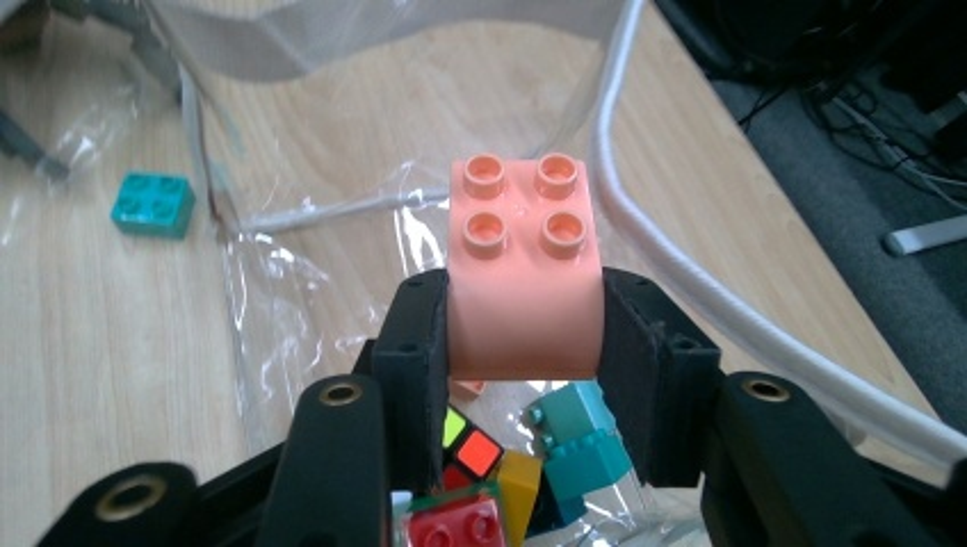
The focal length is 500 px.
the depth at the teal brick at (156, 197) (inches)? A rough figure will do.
11 inches.

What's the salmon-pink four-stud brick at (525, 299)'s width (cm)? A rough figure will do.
3 centimetres.

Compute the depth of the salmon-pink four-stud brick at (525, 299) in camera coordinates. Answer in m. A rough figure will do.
0.08 metres.

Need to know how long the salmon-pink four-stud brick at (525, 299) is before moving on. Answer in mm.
42 millimetres.

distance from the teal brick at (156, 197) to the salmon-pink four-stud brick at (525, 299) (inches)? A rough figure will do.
11 inches.

